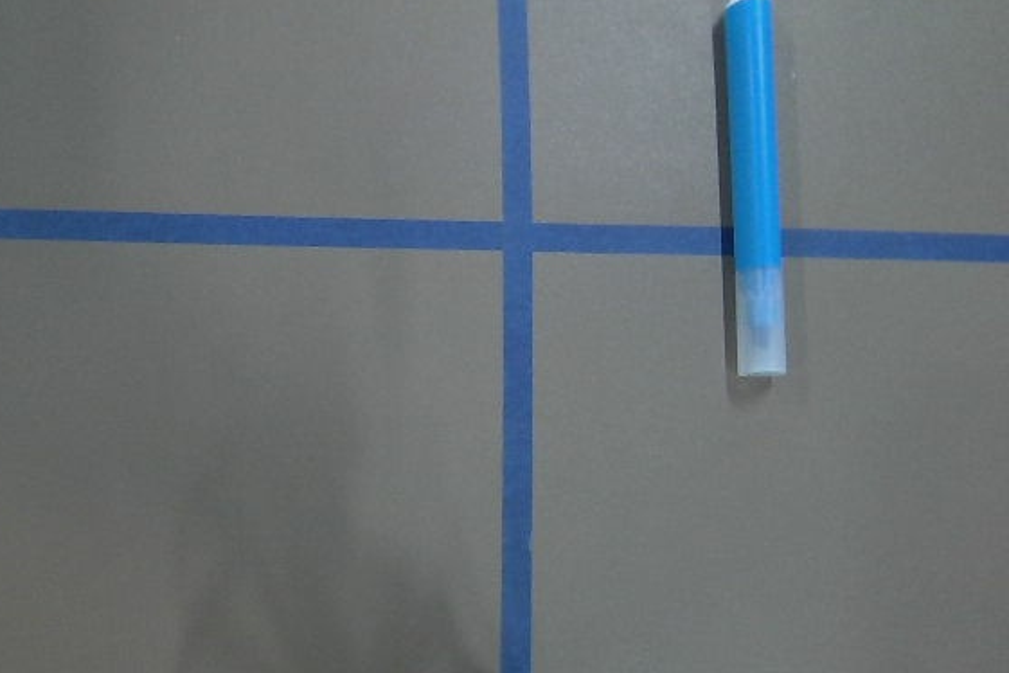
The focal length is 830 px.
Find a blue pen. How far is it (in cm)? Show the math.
Location: (759, 317)
Opposite edges: (732, 181), (777, 180)
Span in pixels = √((777 - 732)² + (181 - 180)²) = 45 px
Real span ≈ 1.4 cm
Depth = focal length · real span / span in pixels = 830 · 1.4 / 45 = 25.8 cm
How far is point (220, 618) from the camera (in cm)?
26.8
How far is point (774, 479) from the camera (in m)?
0.282
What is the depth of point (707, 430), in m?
0.282
